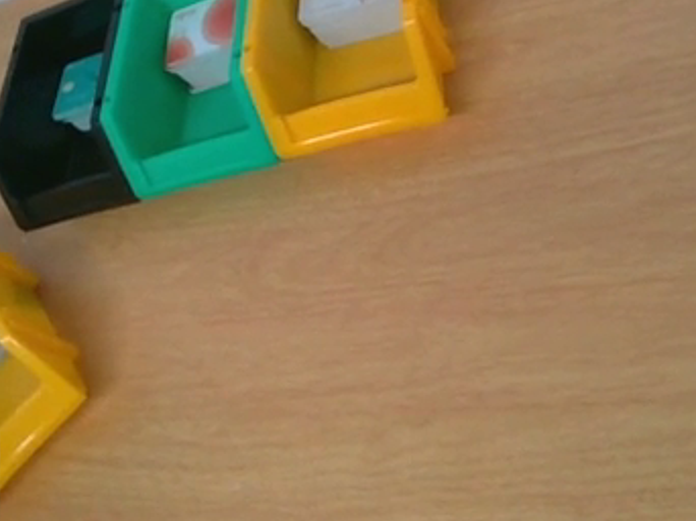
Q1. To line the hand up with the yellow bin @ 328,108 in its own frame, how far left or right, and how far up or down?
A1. The gripper should go 1.9 cm left and 11.7 cm down.

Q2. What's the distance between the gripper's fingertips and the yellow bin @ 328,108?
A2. Distance is 41.8 cm.

